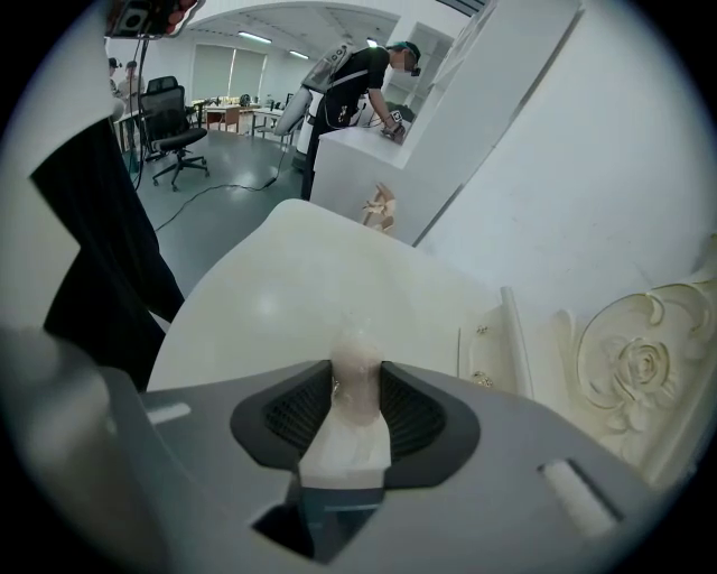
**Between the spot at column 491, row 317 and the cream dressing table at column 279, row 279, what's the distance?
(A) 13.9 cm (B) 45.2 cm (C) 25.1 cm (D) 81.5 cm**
(C) 25.1 cm

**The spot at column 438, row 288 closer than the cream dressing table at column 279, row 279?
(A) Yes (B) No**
(B) No

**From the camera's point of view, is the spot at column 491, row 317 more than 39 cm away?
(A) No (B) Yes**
(A) No

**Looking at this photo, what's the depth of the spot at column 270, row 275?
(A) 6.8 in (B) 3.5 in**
(A) 6.8 in

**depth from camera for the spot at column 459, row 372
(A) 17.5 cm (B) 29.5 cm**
(A) 17.5 cm

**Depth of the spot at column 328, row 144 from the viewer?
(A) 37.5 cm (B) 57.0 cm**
(B) 57.0 cm

